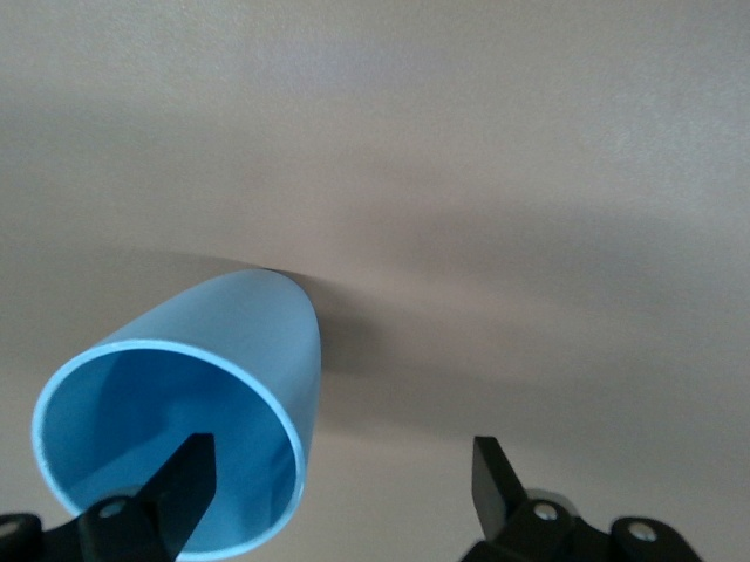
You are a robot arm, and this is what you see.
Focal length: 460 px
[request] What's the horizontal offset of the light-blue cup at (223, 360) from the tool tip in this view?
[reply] 31 mm to the left.
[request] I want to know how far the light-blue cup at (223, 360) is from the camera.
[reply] ~120 mm.
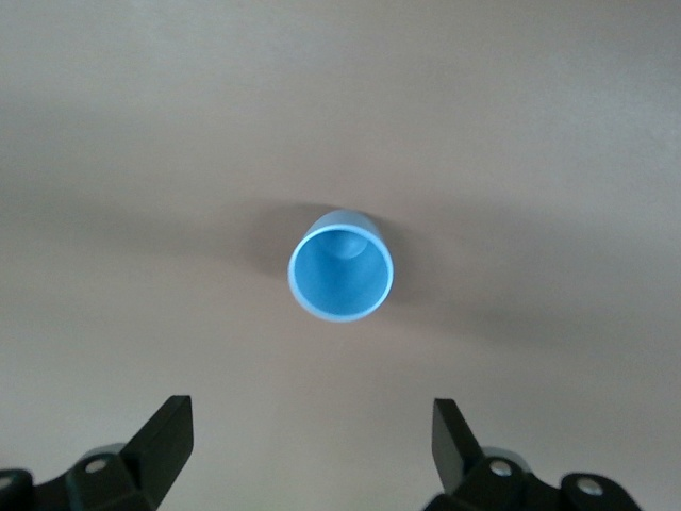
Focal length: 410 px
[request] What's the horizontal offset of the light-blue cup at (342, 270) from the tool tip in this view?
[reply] 12 mm to the right.
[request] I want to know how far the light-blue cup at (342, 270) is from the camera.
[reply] ~401 mm.
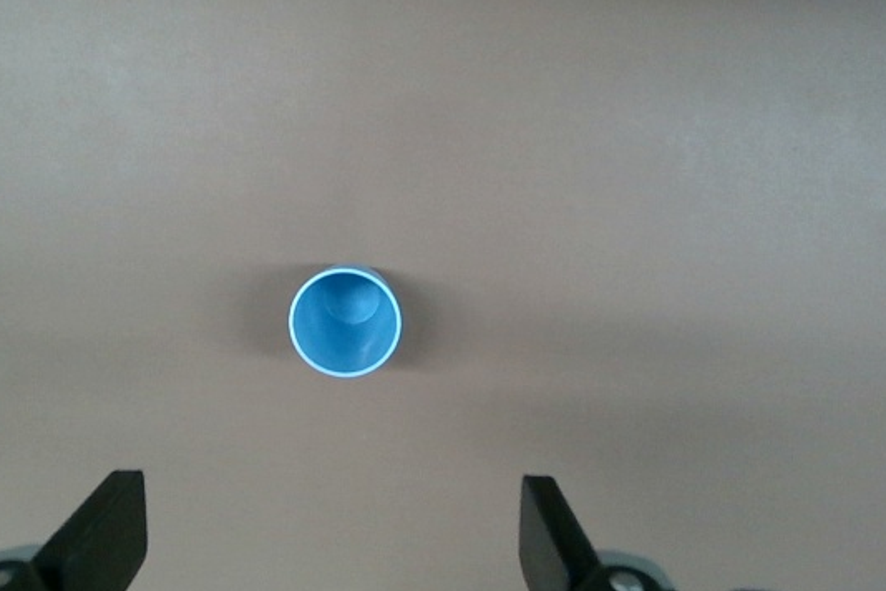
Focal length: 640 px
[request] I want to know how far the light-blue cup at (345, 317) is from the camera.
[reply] ~557 mm.
